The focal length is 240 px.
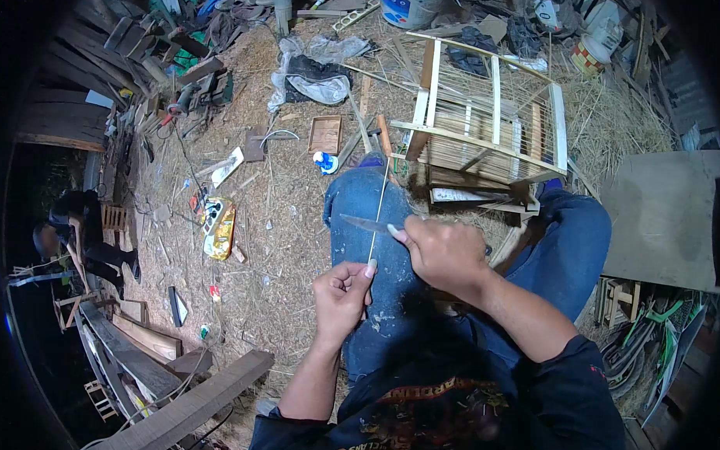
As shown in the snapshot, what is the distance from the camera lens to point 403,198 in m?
0.355

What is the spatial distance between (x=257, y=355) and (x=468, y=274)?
94.1 centimetres

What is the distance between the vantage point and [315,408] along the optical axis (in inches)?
11.92

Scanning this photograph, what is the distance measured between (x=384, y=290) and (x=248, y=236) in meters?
0.796

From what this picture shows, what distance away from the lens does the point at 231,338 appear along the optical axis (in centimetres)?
96.2

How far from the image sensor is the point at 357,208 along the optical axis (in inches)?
13.25

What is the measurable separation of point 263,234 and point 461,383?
0.887m

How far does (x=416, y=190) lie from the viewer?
781mm

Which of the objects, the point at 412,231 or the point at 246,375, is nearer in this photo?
the point at 412,231

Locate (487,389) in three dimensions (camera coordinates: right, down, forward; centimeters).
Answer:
(18.0, 23.3, 24.3)

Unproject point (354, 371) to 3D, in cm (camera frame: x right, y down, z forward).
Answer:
(-1.3, 30.5, 43.5)

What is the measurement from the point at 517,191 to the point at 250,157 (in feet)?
3.271

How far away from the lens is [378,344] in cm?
36.7

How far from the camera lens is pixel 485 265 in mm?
287

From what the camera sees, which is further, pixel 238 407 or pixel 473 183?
pixel 238 407

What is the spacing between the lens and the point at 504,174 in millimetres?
528

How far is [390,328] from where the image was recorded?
360mm

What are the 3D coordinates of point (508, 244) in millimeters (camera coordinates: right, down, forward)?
(515, 65, 714)

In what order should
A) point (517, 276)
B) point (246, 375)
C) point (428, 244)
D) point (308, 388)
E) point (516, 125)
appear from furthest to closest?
point (246, 375) > point (516, 125) > point (517, 276) > point (308, 388) > point (428, 244)

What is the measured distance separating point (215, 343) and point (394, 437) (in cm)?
116.3

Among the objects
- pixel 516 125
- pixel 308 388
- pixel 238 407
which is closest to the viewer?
pixel 308 388

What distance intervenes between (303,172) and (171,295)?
3.762ft

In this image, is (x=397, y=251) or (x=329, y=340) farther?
(x=397, y=251)
